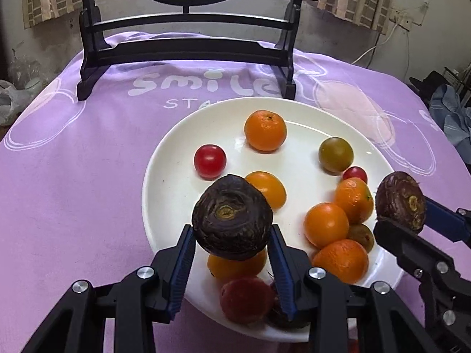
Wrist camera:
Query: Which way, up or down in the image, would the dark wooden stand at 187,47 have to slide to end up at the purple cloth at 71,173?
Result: Down.
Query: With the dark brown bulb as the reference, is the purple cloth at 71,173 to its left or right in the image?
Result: Left.
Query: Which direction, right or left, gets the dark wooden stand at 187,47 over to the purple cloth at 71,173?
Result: Left.
